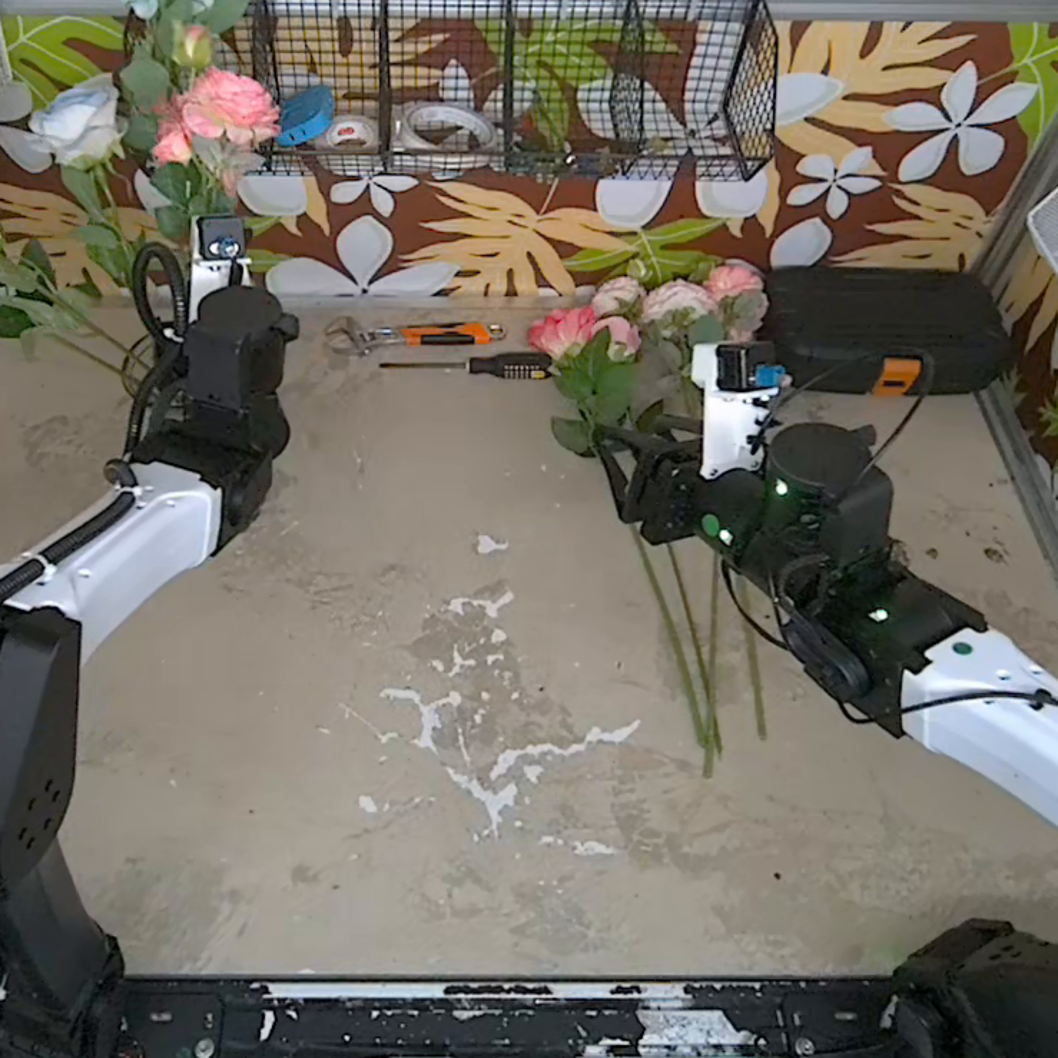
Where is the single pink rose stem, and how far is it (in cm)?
(619, 301), 118.0 cm
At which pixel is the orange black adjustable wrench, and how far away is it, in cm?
(341, 331), 119.7 cm
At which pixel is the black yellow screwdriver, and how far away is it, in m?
(536, 365), 1.142 m
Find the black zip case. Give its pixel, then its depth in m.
(901, 328), 1.203 m
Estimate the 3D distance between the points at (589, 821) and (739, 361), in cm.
41.8
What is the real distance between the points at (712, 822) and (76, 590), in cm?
59.0
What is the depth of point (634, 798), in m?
0.88
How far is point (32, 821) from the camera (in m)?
0.49
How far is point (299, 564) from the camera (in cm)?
101.9
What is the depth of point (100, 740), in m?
0.91
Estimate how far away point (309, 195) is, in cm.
116.1
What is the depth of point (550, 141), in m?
1.11
